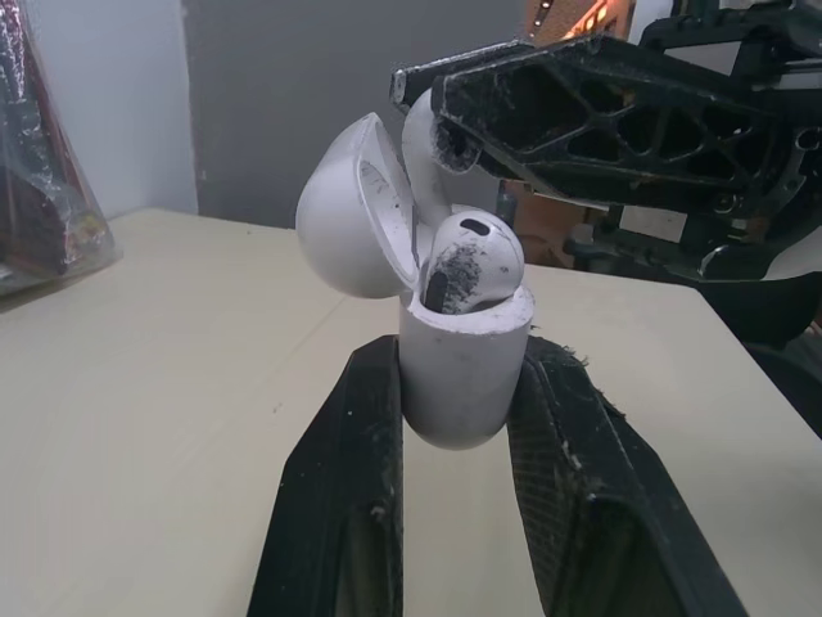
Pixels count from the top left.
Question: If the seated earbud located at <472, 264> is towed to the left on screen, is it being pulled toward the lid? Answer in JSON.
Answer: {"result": "yes"}

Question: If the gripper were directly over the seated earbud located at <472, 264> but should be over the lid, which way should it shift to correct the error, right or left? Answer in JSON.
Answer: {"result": "left"}

